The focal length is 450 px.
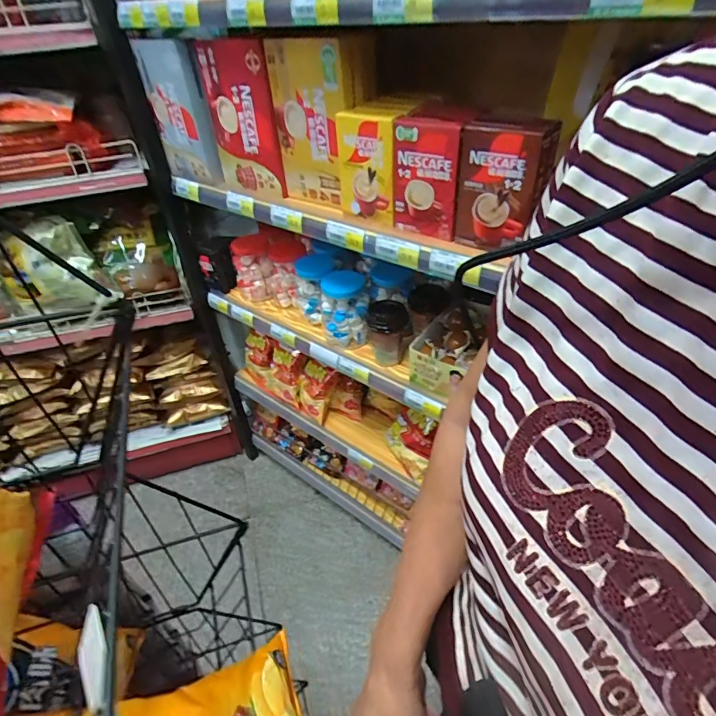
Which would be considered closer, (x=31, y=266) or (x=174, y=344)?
(x=31, y=266)

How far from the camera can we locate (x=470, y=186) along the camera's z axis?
1.948 feet

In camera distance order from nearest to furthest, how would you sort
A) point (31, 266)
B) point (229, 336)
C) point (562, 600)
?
point (562, 600) → point (31, 266) → point (229, 336)

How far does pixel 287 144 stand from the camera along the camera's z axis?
77.2 centimetres

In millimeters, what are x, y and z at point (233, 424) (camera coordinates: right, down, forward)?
(-423, 226, 1521)

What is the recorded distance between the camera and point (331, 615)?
1.19 meters

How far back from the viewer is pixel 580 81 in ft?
1.97

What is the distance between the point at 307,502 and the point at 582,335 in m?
1.35

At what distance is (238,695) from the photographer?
32.4 cm

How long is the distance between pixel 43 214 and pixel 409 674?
1391mm

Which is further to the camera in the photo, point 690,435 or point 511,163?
point 511,163

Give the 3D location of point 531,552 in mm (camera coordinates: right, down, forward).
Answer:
(86, 97, 222)

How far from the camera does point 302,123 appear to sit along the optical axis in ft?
2.59

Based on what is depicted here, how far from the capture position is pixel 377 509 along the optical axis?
1.27 meters

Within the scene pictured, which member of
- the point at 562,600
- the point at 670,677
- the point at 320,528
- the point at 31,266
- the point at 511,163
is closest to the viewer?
the point at 670,677

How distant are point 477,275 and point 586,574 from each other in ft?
1.53

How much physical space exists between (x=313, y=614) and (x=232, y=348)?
3.180 feet

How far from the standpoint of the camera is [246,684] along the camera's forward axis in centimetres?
33.6

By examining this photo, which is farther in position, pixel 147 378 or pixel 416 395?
pixel 147 378

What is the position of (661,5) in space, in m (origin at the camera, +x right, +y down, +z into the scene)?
(0.254, -0.294, 0.373)

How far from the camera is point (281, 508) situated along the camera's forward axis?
143.0 centimetres

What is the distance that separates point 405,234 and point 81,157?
879 mm

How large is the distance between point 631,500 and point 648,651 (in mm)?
58
